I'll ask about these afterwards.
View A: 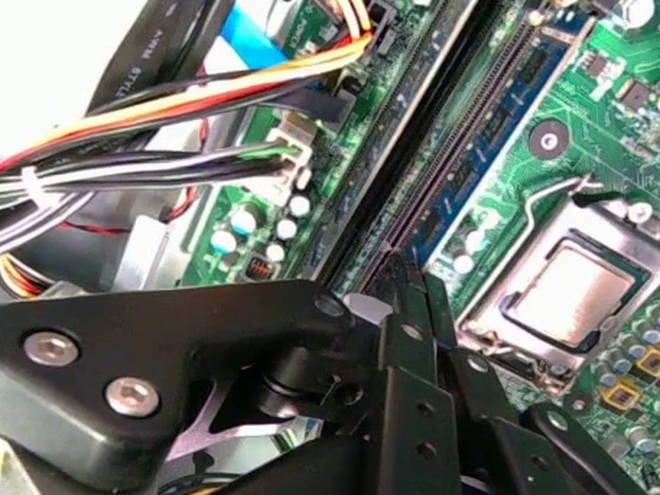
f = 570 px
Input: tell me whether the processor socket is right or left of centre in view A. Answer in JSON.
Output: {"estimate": "right"}
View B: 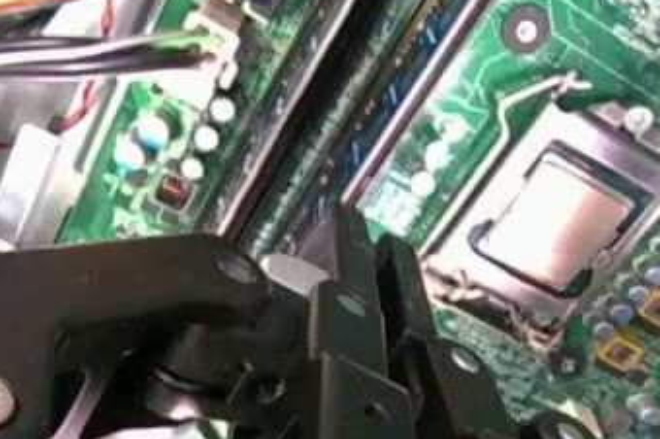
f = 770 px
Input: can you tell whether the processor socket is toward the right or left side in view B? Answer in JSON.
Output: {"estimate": "right"}
